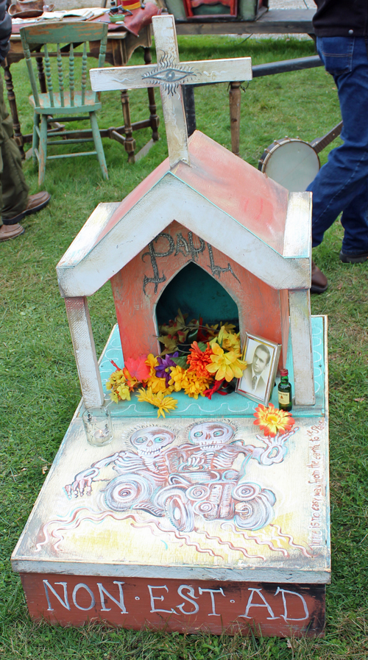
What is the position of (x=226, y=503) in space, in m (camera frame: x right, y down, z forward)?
(0.14, 0.56, 1.91)

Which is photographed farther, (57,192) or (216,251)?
(57,192)

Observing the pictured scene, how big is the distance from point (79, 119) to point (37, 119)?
1.61 feet

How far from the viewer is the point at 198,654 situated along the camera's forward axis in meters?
1.79

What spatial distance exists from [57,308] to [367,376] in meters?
1.90

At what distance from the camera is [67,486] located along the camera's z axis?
6.72ft

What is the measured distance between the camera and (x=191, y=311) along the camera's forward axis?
8.49 feet

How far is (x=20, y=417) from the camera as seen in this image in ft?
9.21

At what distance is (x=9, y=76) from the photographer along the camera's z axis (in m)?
5.52

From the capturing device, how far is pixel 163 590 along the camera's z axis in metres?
1.80

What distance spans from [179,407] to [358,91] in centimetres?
191

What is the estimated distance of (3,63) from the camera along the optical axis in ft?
15.9

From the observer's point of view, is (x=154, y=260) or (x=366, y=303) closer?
(x=154, y=260)

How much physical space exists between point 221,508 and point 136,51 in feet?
28.8

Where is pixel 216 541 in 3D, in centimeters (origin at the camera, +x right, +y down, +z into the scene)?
(10, 64, 179)

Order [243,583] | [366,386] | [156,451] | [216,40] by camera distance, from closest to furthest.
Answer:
[243,583], [156,451], [366,386], [216,40]

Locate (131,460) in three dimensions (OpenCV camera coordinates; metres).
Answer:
(-0.19, 0.47, 2.11)

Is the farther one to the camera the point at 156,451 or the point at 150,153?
the point at 150,153

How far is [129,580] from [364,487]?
101 centimetres

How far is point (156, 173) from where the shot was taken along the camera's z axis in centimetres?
228

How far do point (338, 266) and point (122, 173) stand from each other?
240 cm

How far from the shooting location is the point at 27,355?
3.26 meters

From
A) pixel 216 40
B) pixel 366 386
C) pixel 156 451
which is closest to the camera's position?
pixel 156 451
